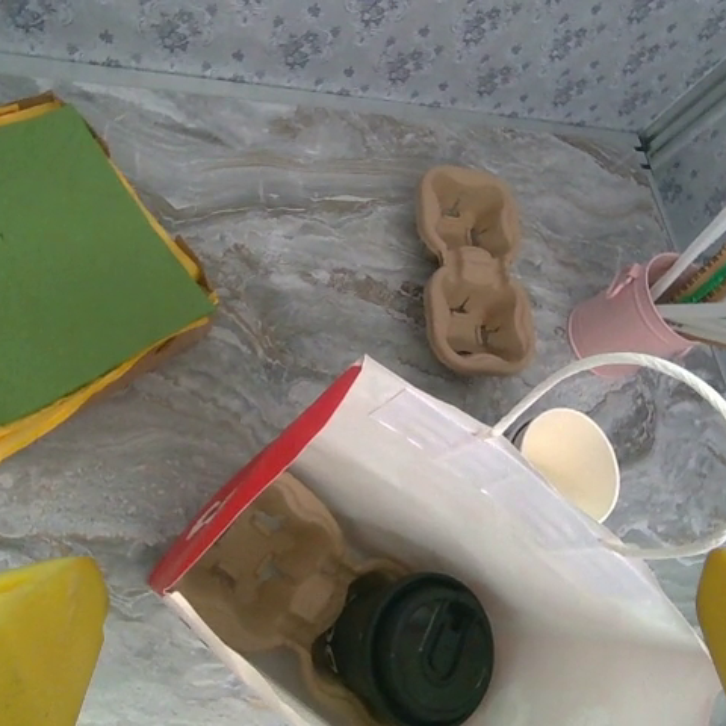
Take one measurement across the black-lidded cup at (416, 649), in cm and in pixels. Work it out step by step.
Actual size ≈ 11.2 cm
Opposite edges: (324, 649), (492, 649)
Size in pixels = 492 − 324 = 168 px
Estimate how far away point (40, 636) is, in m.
0.078
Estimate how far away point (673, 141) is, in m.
0.836
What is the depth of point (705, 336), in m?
0.505
